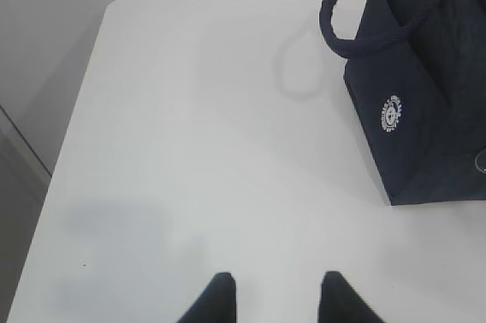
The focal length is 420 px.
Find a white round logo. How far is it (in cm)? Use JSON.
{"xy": [391, 114], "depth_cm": 39.6}
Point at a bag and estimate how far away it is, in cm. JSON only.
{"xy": [444, 76], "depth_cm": 31.8}
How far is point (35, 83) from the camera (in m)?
0.71
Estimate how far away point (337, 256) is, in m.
0.39
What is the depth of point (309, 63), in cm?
56.2
